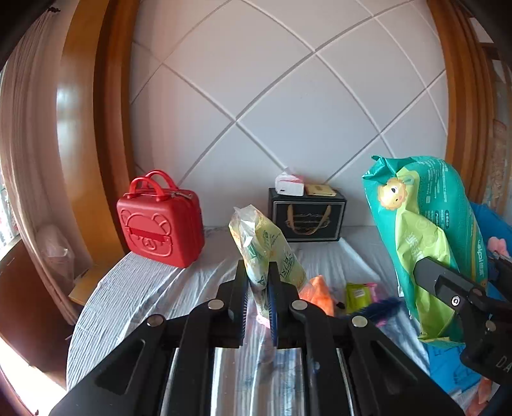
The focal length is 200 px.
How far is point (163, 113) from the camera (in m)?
0.634
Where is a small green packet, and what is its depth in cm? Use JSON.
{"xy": [358, 296], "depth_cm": 43.5}
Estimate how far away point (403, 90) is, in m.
0.533
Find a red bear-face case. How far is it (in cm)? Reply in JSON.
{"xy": [160, 227], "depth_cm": 50.4}
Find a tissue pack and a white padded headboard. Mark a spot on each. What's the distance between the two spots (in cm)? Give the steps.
Tissue pack: at (290, 184), depth ≈ 62.7 cm
White padded headboard: at (288, 96), depth ≈ 60.8 cm
Gap across the image ≈ 32.6 cm
Depth gap = 62.7 − 60.8 = 1.9 cm
Distance = √(gap across the image² + depth gap²) = √(32.6² + 1.9²) = 32.7 cm
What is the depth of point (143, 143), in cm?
68.5
